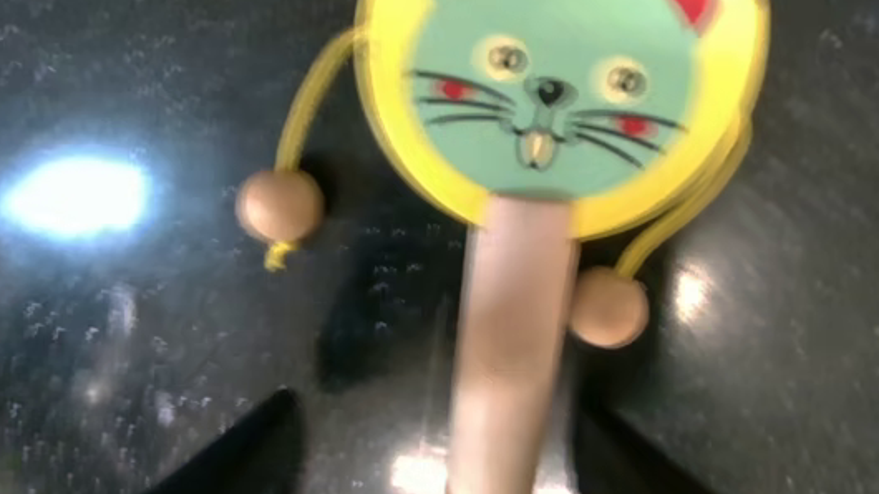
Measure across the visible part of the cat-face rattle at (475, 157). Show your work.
Actual span ≈ 6.2 cm
Opposite edges: (315, 64), (646, 257)
Span in the image = √((646 − 315)² + (257 − 64)²) = 383 px
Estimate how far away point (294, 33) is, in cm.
8.6
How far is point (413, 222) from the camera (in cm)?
9.3
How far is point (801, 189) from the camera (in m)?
0.082
